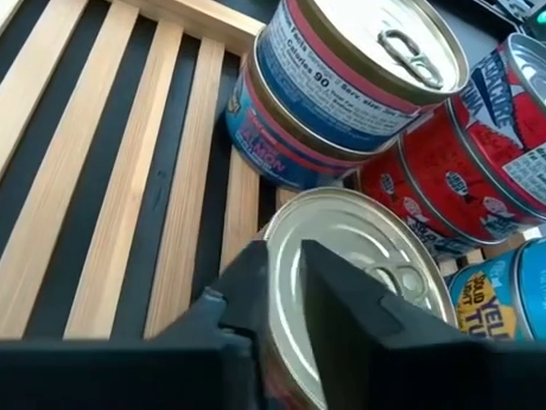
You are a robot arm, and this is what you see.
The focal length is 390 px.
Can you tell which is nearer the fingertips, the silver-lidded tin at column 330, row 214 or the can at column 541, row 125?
silver-lidded tin
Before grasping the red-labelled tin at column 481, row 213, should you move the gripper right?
yes
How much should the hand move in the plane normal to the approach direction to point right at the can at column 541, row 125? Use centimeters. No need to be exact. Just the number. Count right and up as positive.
11, 3
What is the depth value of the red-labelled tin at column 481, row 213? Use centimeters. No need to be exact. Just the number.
18
